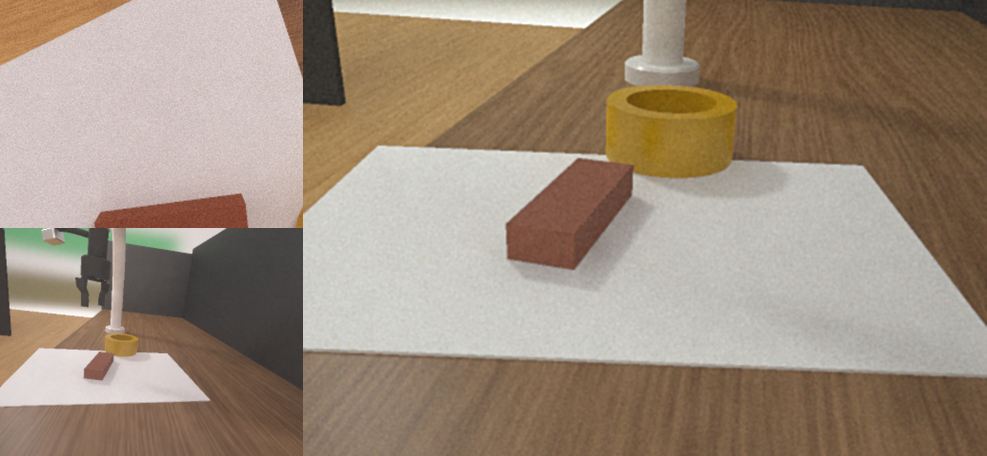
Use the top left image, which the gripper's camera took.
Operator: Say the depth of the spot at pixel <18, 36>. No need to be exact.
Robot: about 953 mm
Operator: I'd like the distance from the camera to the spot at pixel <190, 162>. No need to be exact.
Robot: about 292 mm
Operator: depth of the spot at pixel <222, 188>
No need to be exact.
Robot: about 292 mm
